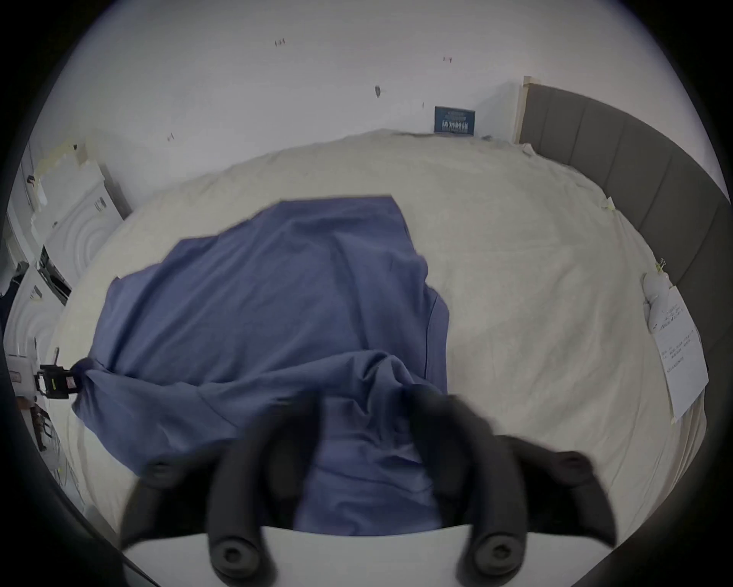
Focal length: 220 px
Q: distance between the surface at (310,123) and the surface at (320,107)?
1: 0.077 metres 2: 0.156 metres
1: 0.077 metres
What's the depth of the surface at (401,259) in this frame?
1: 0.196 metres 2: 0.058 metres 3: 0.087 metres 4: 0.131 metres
1: 0.196 metres
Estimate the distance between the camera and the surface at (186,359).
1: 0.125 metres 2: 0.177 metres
2: 0.177 metres
